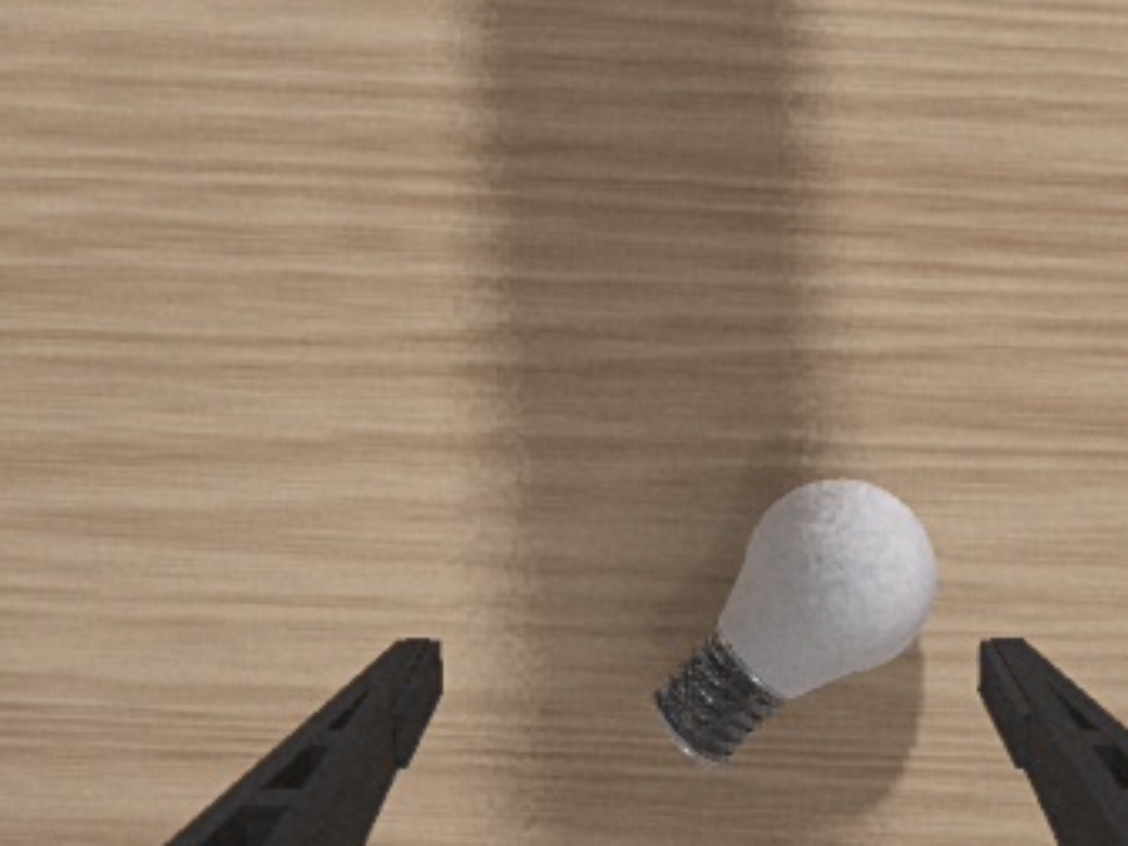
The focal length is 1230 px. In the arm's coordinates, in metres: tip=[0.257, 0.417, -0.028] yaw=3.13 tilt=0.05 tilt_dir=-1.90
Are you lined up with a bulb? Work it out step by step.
Bulb: pixel (800, 612)
Going straight down, the gripper lands at: (704, 540)
Error right in the picture ≈ 0.014 m
Error up in the picture ≈ -0.004 m
Picture right, in the arm's axes = (cos(yaw), sin(yaw)) = (cos(3.13), sin(3.13)) = (-1.000, 0.012)
Picture up, in the arm's axes = (-sin(yaw), cos(yaw)) = (-0.012, -1.000)
Move = error right * picture right + error up * picture up = 0.014 * (-1.000, 0.012) + (-0.004) * (-0.012, -1.000) = (-0.014, 0.004) m
Target = tip + move = (0.257, 0.417) + (-0.014, 0.004) = (0.243, 0.421) m
Distance to move = sqrt((-0.014)^2 + 0.004^2) = 0.015 m
Lined up (within 0.02 m)? 0.015 < 0.02, so yes
